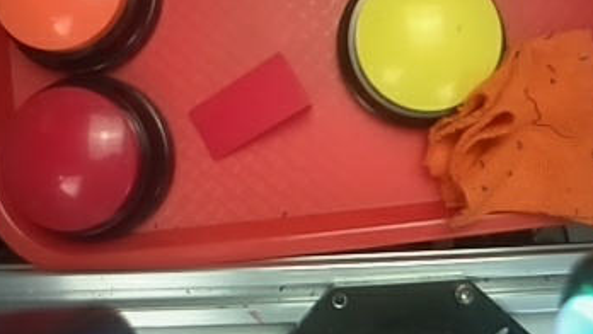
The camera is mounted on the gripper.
Is the list [the button at (x=77, y=157), the block at (x=251, y=104)] already sorted by image x from largest to smallest, with x growing rightward?
no

To help a person at the camera spot the button at (x=77, y=157), should I tell them it's left or right of the block at (x=251, y=104)?
left

Using screen coordinates where y increases downward, is the dy needed to move a cursor from the button at (x=77, y=157) to the block at (x=251, y=104) positive or negative?
negative

